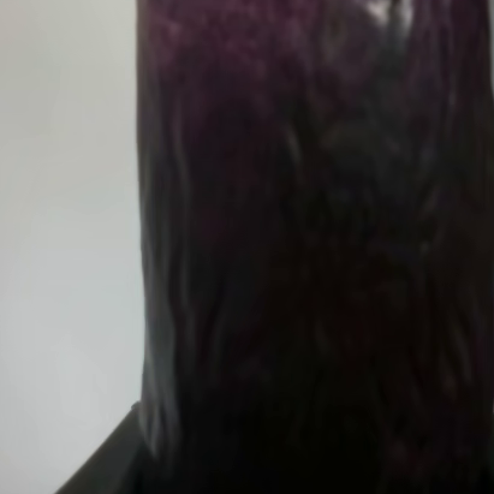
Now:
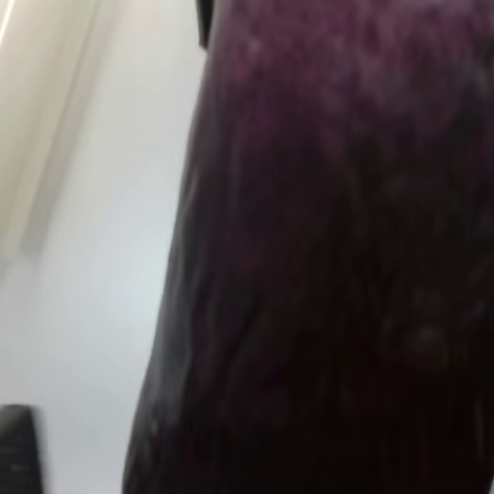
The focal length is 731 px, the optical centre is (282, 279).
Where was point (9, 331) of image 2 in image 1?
out of view
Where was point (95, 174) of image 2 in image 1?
out of view
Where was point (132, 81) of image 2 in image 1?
out of view
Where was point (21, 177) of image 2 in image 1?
out of view
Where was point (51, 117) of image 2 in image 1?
out of view
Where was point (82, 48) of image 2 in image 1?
out of view
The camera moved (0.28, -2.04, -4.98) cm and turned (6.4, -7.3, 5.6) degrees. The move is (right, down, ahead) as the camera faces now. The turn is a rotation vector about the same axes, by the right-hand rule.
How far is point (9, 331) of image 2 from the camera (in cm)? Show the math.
Match in image 1: out of view, so can't triangulate
Depth ≈ 31.3 cm
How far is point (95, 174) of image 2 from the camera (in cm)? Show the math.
Match in image 1: out of view, so can't triangulate
Depth ≈ 31.9 cm
